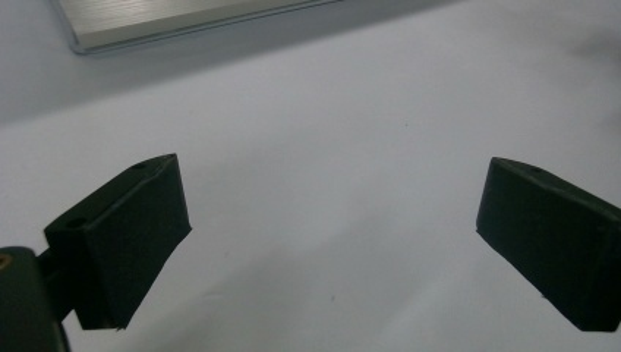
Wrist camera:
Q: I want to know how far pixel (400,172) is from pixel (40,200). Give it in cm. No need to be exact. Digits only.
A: 18
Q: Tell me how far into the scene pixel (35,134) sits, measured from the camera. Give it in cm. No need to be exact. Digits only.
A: 16
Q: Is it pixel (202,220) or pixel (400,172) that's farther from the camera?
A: pixel (400,172)
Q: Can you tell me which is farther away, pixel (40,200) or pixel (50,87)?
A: pixel (50,87)
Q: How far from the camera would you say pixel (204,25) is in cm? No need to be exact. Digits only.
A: 23
